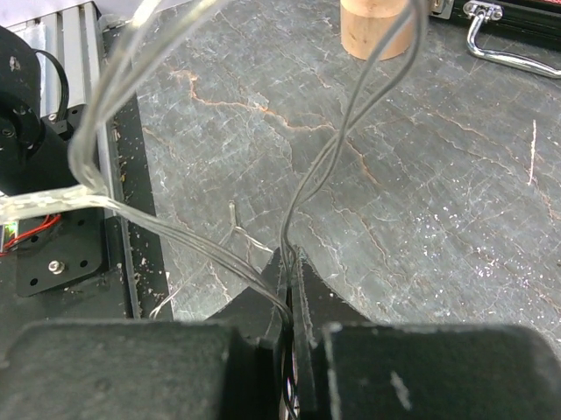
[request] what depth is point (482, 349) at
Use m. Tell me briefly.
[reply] I'd say 0.032 m.
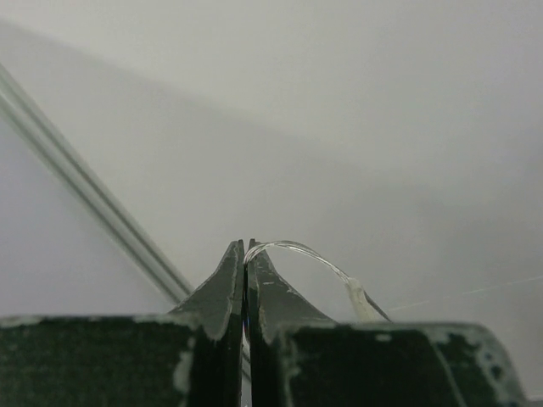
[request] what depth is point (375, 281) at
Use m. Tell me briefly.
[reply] I'd say 0.515 m.
